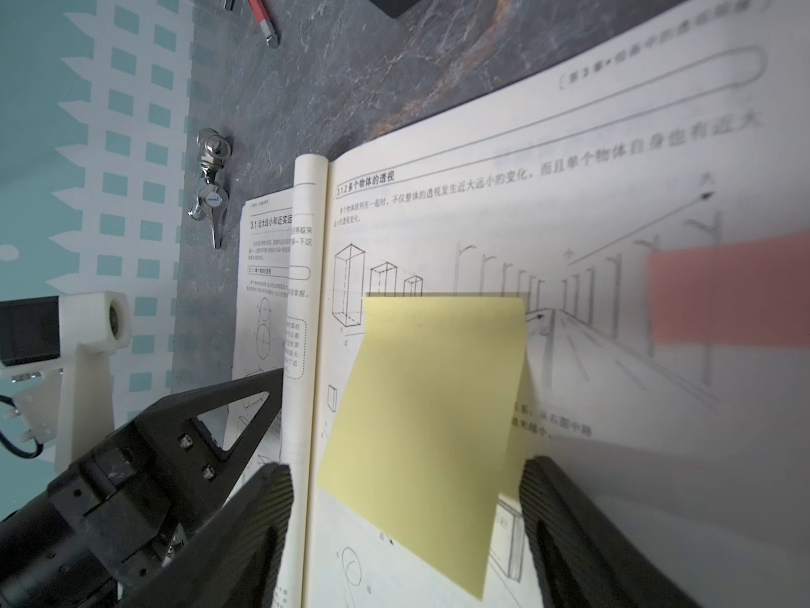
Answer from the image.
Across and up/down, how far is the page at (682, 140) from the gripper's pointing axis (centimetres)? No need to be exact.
right: 7, up: 8

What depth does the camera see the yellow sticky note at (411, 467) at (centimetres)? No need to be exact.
12

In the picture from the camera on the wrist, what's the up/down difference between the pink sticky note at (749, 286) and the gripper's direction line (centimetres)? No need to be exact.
up: 6

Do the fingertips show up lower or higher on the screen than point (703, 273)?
Lower.

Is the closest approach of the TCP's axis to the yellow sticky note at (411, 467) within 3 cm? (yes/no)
Yes.

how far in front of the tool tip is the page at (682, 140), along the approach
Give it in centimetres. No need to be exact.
3

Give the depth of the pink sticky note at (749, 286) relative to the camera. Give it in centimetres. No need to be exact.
7

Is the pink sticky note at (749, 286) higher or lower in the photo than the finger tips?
Higher.

